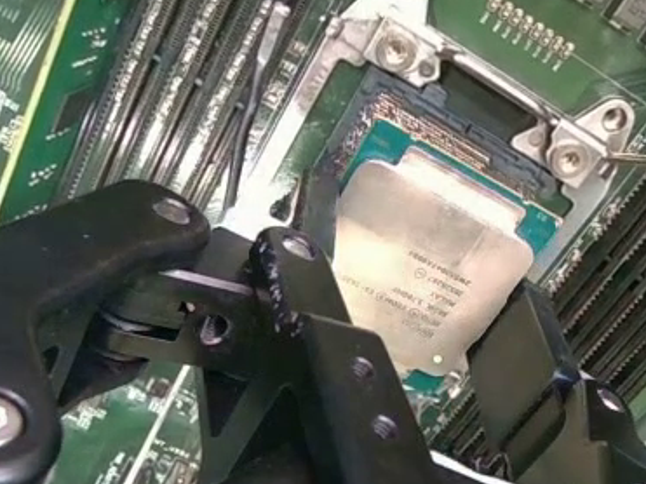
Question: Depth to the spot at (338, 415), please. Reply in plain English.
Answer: Roughly 75 millimeters.

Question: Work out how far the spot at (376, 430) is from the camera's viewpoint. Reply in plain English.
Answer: 76 millimeters, roughly.

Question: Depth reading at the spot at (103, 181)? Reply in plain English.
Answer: 172 millimeters from the camera.

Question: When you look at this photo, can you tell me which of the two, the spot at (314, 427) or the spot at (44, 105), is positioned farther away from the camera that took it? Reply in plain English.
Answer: The more distant is the spot at (44, 105).

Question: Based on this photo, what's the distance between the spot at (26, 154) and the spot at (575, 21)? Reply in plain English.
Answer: I'd say 118 millimeters.

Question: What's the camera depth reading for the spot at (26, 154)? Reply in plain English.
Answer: It's roughly 142 millimeters from the lens.

